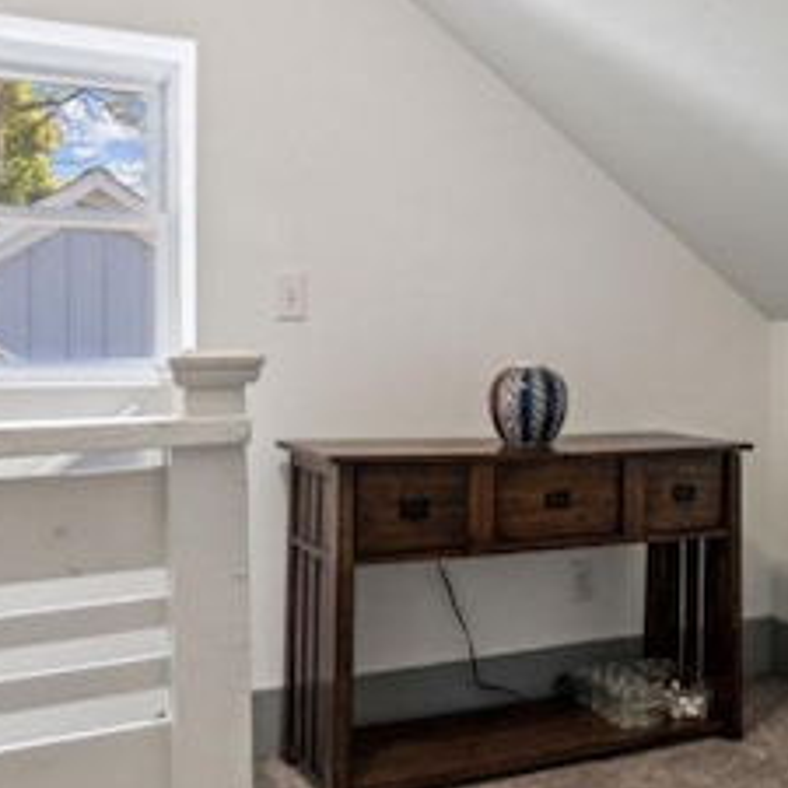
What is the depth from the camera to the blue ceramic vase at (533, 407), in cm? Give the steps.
Opposite edges: (528, 364), (528, 449)
Physical size parallel to the image plane ≈ 20.1 cm
Size in pixels = 449 − 364 = 85 px
Focal length ≈ 1010 px
Depth = focal length × physical size ÷ size in pixels = 1010 × 20.1 ÷ 85 = 238.8 cm
